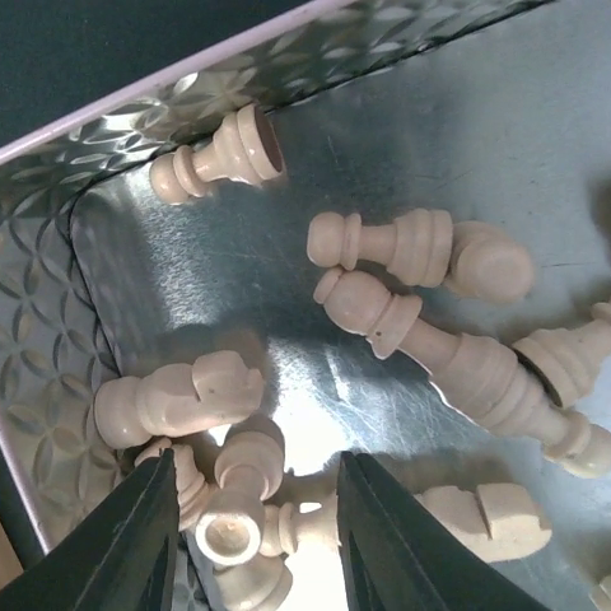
Depth aside, aligning with the small cream pawn at [243, 153] needs a move of 0.3 cm left and 5.6 cm up.
From the lens, the small cream pawn at [243, 153] is about 9.8 cm away.
